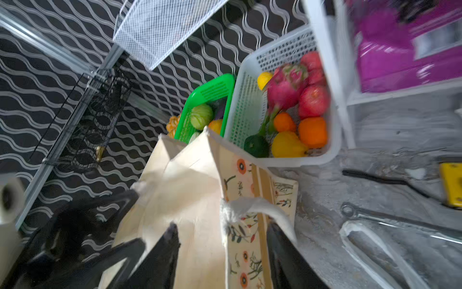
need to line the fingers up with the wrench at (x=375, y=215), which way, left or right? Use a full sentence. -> The side of the gripper that the wrench at (x=375, y=215) is on is the right.
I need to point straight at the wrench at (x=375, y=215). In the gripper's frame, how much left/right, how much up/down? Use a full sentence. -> The in-plane displacement from the gripper axis to the wrench at (x=375, y=215) amounts to 26.5 cm right and 14.5 cm down.
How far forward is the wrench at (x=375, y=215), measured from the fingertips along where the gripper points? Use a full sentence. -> Measured along the approach axis, the fingertips are short of the wrench at (x=375, y=215) by 12.9 cm.
